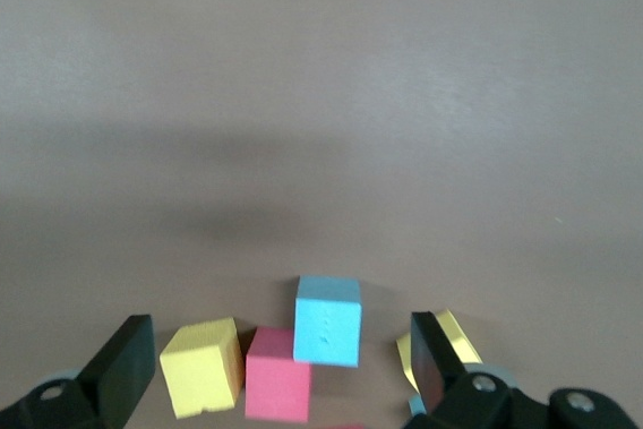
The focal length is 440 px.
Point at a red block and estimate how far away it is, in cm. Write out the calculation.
Position in the image: (277, 378)
Endpoints: (246, 374), (310, 374)
Size in pixels = 310 − 246 = 64 px
Real size ≈ 5.9 cm
Depth = focal length × real size / size in pixels = 440 × 5.9 / 64 = 40.6 cm
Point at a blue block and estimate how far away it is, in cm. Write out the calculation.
Position in the image: (327, 326)
Endpoints: (325, 363), (330, 278)
Size in pixels = √((330 − 325)² + (363 − 278)²) = 85 px
Real size ≈ 8.0 cm
Depth = focal length × real size / size in pixels = 440 × 8.0 / 85 = 41.4 cm
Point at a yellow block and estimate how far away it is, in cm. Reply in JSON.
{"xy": [202, 363], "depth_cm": 39.9}
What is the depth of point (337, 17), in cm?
42.3
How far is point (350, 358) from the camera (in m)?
0.40
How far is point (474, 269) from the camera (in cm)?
44.0
